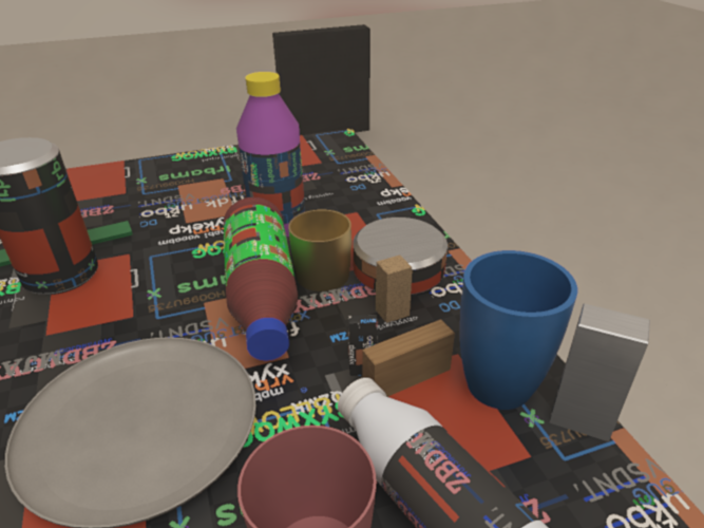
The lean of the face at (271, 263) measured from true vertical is 67 degrees.
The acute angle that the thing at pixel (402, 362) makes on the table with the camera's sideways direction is 28 degrees.
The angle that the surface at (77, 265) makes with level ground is 90 degrees.
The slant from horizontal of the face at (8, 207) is 90 degrees.
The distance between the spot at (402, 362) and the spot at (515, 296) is 93 mm.
